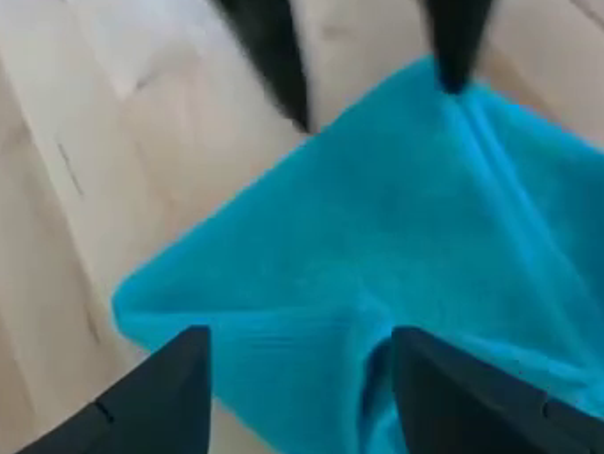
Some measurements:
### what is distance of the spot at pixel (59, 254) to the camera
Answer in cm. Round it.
25cm

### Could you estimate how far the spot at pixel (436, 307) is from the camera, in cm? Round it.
20cm

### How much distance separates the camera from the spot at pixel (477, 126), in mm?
216mm

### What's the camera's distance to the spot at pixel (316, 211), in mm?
222mm

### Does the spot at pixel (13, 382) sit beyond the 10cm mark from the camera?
yes

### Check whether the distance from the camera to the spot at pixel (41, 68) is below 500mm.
yes

